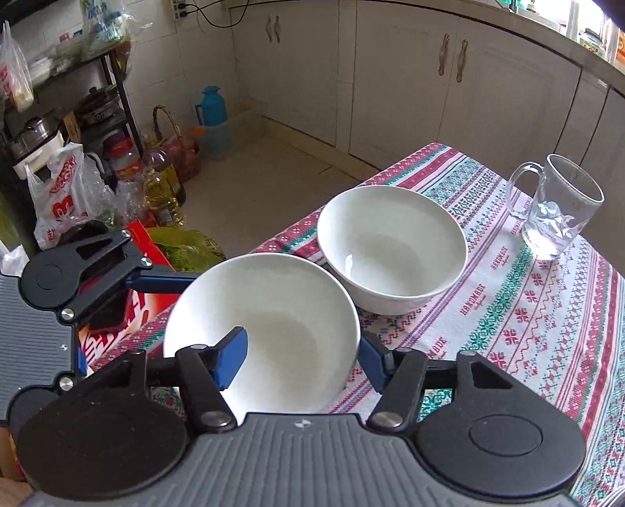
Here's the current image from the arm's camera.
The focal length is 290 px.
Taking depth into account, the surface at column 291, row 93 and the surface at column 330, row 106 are twenty-five centimetres apart.
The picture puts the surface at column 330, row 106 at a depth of one hundred nine centimetres.
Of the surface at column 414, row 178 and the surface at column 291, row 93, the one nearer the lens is the surface at column 414, row 178.
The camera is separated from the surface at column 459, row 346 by twenty centimetres.
